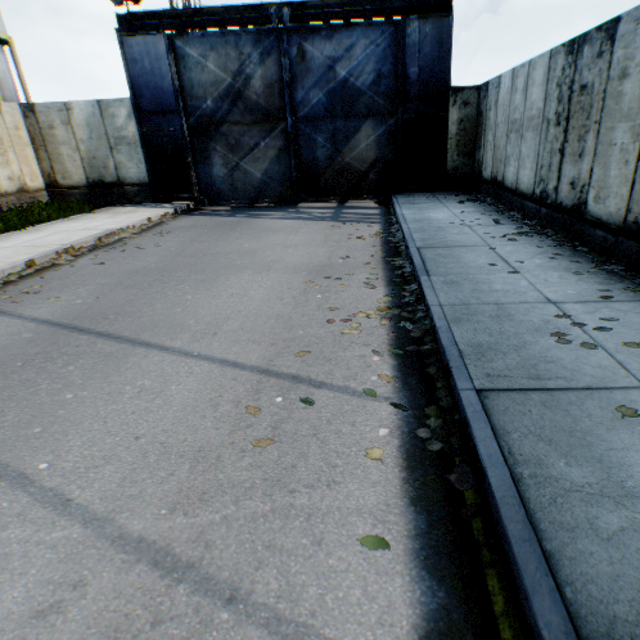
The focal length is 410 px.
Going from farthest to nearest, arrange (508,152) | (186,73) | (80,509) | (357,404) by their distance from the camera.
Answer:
(186,73), (508,152), (357,404), (80,509)

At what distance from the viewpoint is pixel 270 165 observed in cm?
1545

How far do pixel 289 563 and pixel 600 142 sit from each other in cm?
740

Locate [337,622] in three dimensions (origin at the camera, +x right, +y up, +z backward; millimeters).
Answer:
(90, -1454, -1990)

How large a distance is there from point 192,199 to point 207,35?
18.1 ft

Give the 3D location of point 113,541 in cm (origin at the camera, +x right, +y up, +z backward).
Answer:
(-121, -131, -256)

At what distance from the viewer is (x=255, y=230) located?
11.2 metres

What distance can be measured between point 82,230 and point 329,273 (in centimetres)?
796

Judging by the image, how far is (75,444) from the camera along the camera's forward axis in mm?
3454

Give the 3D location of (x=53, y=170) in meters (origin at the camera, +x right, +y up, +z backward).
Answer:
(-10.04, 5.70, -16.47)

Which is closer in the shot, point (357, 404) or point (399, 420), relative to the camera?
point (399, 420)

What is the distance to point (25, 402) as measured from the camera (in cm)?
410

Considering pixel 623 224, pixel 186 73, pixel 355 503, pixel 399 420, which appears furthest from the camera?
pixel 186 73

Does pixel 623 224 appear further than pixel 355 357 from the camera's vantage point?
Yes

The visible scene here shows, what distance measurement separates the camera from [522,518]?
2.16 m

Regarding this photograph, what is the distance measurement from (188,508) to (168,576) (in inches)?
17.9

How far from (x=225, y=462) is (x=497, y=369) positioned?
239cm

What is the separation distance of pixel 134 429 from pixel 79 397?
3.05 feet

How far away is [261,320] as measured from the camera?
5.48m

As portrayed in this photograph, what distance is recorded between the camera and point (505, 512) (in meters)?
2.21

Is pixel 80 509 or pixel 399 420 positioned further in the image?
pixel 399 420

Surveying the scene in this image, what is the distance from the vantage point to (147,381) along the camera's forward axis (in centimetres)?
427

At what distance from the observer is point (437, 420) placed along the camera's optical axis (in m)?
3.28
